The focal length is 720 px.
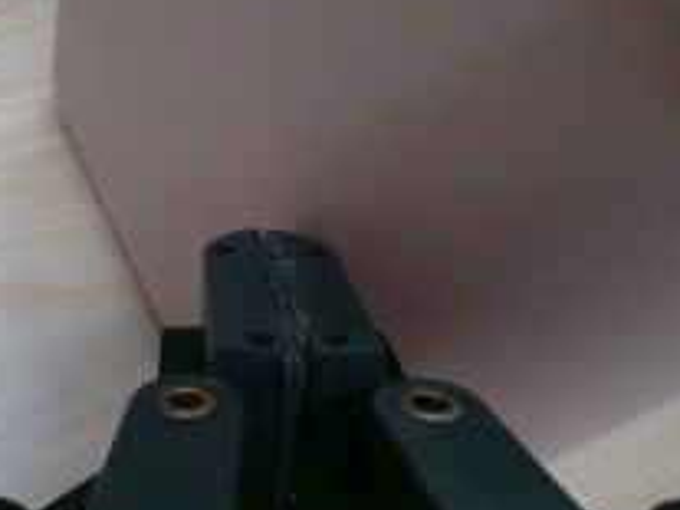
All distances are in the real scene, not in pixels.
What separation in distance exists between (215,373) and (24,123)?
0.129 metres

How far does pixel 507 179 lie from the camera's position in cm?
8.0

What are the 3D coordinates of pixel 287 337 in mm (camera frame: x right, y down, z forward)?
(-6, 10, 85)

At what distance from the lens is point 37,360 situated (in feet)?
0.471

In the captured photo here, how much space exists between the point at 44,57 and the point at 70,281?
7.8 centimetres

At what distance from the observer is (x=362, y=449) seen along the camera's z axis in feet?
0.264

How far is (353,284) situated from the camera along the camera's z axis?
94 millimetres

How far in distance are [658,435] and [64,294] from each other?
0.517 feet

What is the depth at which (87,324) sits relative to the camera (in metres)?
0.154

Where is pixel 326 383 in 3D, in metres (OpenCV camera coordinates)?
(-0.002, 0.014, 0.081)

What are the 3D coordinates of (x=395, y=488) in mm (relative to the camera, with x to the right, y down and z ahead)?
(5, 22, 69)

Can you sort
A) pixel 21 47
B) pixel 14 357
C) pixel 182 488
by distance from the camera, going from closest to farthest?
pixel 182 488 → pixel 14 357 → pixel 21 47

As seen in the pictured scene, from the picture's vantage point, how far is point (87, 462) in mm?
136

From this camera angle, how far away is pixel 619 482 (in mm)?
190

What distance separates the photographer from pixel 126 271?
16.6cm

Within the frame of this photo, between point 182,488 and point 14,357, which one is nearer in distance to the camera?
point 182,488

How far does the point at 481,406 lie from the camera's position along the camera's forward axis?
0.078 metres

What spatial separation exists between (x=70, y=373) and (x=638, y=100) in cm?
12.0

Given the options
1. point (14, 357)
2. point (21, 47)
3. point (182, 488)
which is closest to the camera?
point (182, 488)

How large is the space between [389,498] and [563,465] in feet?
0.421

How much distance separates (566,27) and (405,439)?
4.1 cm
